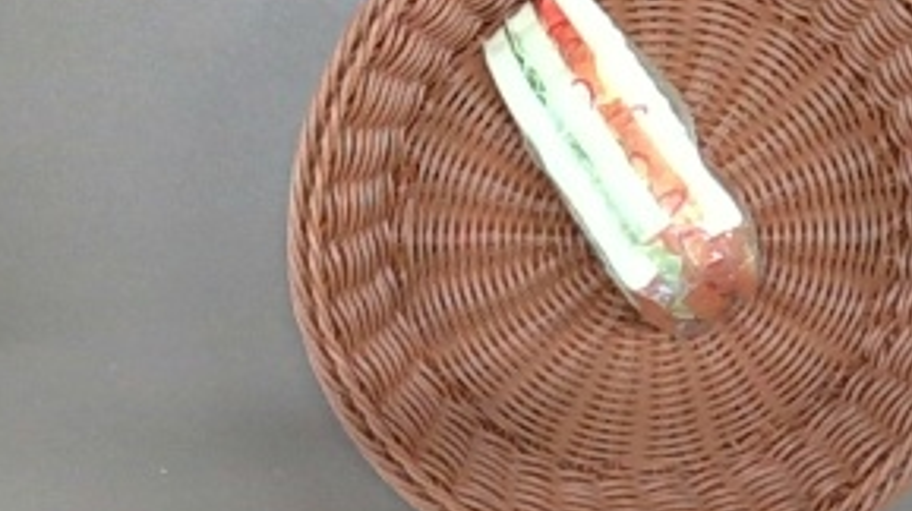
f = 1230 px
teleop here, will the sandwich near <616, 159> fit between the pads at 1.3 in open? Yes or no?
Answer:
No.
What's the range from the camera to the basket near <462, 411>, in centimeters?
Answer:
That's 54.5 cm.
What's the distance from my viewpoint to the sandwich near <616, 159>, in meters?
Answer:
I'd estimate 0.433 m.
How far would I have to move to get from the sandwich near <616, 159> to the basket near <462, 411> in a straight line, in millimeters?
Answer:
Roughly 155 mm in a straight line.
